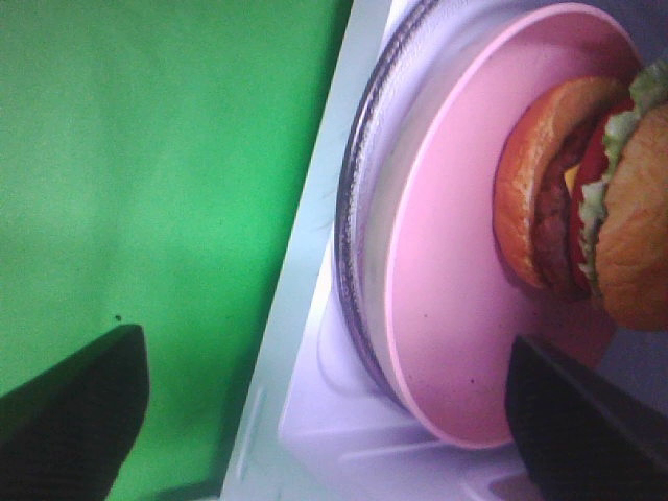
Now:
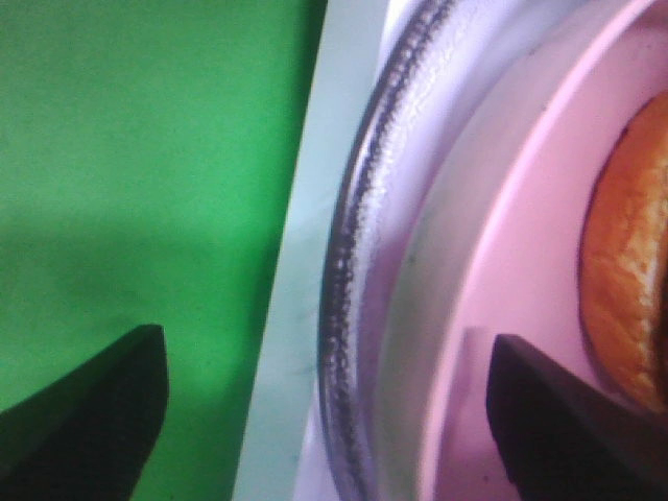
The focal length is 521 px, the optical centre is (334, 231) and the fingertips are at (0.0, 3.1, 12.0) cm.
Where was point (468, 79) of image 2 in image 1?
[433, 62]
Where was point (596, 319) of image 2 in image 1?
[501, 224]
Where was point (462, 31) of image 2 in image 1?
[429, 34]
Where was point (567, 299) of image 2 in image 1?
[484, 211]
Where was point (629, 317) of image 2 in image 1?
[517, 218]
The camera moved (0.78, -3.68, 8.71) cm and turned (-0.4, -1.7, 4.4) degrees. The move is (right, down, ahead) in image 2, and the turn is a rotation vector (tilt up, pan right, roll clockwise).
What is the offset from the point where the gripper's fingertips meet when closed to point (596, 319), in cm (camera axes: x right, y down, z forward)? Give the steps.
In image 1: (501, 224)
Lens distortion: small
With the camera's turn undone = (501, 224) rotated by (0.4, 1.7, -4.4) degrees = (517, 207)
Shift in y = 207 - 319 = -112 px
Pixels from centre = 207 - 231 = -24 px
Depth = (focal length * move down - pixels from centre * move ahead) / shift = (521 * (-3.68) - (-24) * 8.71) / (-112) = (-1917.28 - (-209.04)) / (-112) = -1708.24 / (-112) = 15.3 cm
Right of the camera = (x - centre x) * depth / focal length = (596 - 334) * 15.3 / 521 = 7.7 cm
Down from the camera = (y - centre y) * depth / focal length = (319 - 231) * 15.3 / 521 = 2.6 cm
Offset = (right, down, depth) - fingertips = (7.7, 2.6, 15.3) - (0.0, 3.1, 12.0) = (7.7, -0.5, 3.3) cm
Between the fingers? no
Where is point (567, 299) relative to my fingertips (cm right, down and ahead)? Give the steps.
In image 1: (484, 211)
Lens distortion: small
With the camera's turn undone = (484, 211) rotated by (0.4, 1.7, -4.4) degrees = (499, 195)
Shift in y = 195 - 299 = -104 px
Pixels from centre = 195 - 231 = -36 px
Depth = (focal length * move down - pixels from centre * move ahead) / shift = (521 * (-3.68) - (-36) * 8.71) / (-104) = (-1917.28 - (-313.56)) / (-104) = -1603.72 / (-104) = 15.4 cm
Right of the camera = (x - centre x) * depth / focal length = (567 - 334) * 15.4 / 521 = 6.9 cm
Down from the camera = (y - centre y) * depth / focal length = (299 - 231) * 15.4 / 521 = 2.0 cm
Offset = (right, down, depth) - fingertips = (6.9, 2.0, 15.4) - (0.0, 3.1, 12.0) = (6.9, -1.1, 3.4) cm
Between the fingers? no
